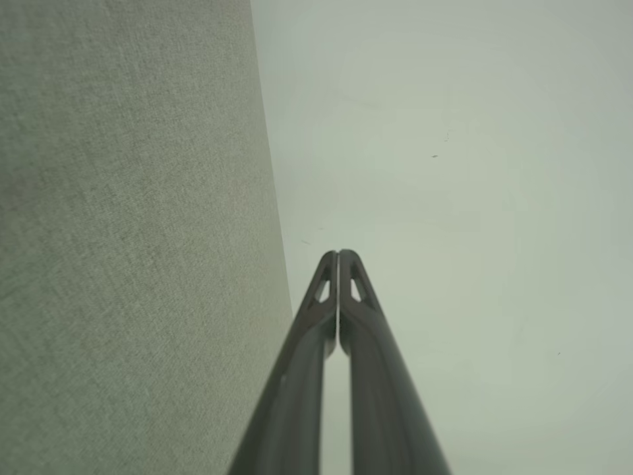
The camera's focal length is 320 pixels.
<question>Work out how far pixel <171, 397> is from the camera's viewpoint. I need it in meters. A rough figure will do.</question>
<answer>Approximately 0.20 meters</answer>
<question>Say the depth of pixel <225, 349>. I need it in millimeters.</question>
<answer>Approximately 279 millimeters</answer>
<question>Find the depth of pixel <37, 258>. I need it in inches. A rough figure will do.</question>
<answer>Approximately 5 inches</answer>
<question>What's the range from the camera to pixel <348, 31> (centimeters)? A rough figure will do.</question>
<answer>Approximately 50 centimeters</answer>
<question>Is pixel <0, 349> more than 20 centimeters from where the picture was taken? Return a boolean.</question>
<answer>False</answer>
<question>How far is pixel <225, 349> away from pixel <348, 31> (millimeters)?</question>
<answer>Approximately 487 millimeters</answer>
